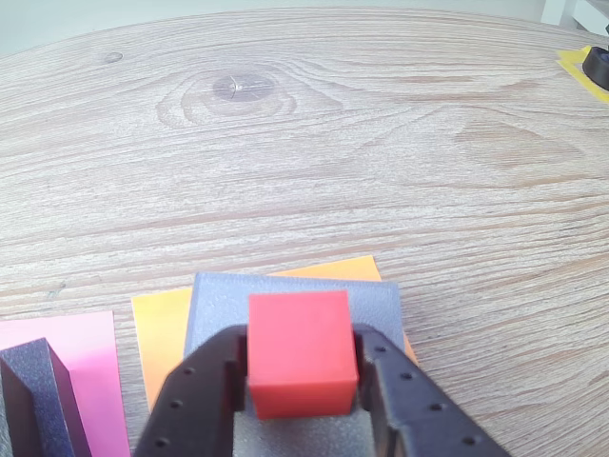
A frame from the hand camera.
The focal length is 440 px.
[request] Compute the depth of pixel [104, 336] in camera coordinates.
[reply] Pixel [104, 336] sits about 7.3 inches away.
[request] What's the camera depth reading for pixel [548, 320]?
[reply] The depth is 7.8 inches.
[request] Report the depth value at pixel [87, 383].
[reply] About 6.7 inches.
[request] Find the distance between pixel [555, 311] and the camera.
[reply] Looks like 7.9 inches.
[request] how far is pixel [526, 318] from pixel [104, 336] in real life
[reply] Just about 8.5 inches.
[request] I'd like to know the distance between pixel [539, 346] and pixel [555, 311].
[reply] Looks like 1.0 inches.
